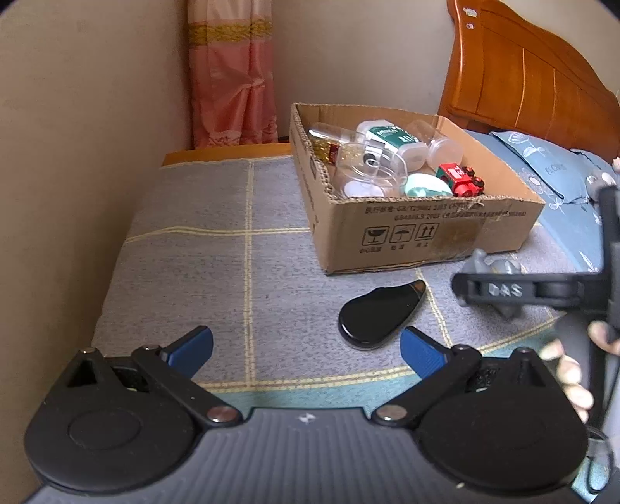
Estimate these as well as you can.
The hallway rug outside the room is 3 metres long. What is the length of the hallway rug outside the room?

The hallway rug is 3 metres long.

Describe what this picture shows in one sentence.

A black two-fingered gripper with blue pads reaches toward a shiny black object on a grey cloth-covered table, with a cardboard box of containers behind it and a bed to the right.

Distance of the spot at column 303, row 90 from the lens, in inches? Reply in plain English.

37.4 inches or so.

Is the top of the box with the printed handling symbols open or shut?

Open at the top

Give me the direct distance from the pink curtain at column 232, row 73 to the spot at column 298, row 76. (in inches) Reply in plain English.

About 15.3 inches.

Please estimate how far the mat at column 217, row 263 lies from the cardboard box at column 426, row 229. (in inches) Reply in plain English.

That's roughly 7.0 inches.

Find which of the cardboard box at column 426, row 229 and the pink curtain at column 232, row 73 lies farther from the camera. Reply in plain English.

The pink curtain lies farther out.

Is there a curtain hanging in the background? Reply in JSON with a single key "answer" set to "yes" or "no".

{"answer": "yes"}

